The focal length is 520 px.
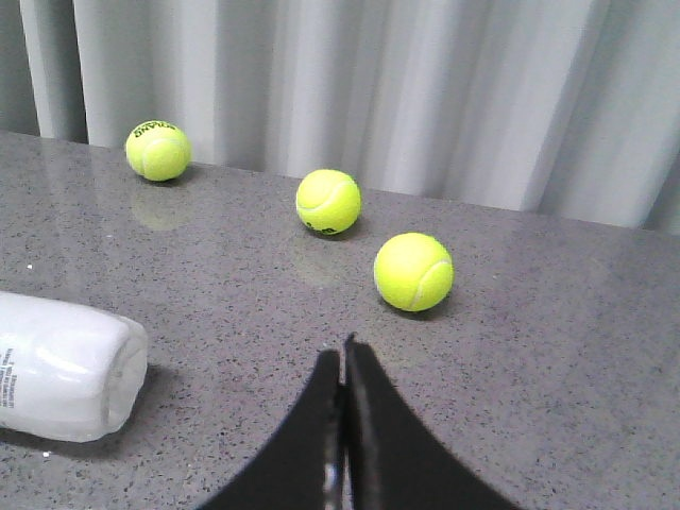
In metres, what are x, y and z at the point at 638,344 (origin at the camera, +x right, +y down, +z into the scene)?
(0.259, 0.088, 0.454)

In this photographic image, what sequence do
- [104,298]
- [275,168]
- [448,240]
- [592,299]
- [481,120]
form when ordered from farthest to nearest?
[275,168] > [481,120] > [448,240] > [592,299] > [104,298]

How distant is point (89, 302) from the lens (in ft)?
1.348

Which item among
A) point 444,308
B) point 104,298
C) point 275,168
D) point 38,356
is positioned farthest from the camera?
point 275,168

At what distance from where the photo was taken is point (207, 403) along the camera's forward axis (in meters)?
0.340

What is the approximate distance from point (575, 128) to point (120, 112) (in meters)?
0.565

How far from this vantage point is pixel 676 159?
2.120 feet

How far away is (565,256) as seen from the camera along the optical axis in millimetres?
576

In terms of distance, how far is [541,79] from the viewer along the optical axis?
59.9cm

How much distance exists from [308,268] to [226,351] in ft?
0.433

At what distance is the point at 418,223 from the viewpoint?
60.0cm

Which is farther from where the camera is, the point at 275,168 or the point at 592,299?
the point at 275,168

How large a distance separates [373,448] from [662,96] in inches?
26.28

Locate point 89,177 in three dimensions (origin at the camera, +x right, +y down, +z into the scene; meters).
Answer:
(-0.276, -0.072, 0.589)

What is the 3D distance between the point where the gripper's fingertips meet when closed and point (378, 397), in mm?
28

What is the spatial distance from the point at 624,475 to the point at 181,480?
0.272 metres

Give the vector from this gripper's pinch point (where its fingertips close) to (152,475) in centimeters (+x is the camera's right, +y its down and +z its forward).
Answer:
(-10.5, 9.7, 17.6)

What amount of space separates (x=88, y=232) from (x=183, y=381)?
219 millimetres

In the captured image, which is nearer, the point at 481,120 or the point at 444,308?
the point at 444,308

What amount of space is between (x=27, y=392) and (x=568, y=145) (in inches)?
24.70

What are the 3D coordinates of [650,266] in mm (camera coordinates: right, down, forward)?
(346, 26, 582)

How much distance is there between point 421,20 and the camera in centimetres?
57.9

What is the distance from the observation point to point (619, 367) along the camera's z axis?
42.5cm

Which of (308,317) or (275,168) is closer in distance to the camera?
(308,317)

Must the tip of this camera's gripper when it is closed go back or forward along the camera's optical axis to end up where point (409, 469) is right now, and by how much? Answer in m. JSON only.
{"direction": "back", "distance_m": 0.047}

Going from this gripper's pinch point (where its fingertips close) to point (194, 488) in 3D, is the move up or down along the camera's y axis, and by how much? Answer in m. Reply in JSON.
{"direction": "down", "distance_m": 0.103}

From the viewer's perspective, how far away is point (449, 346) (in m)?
0.419
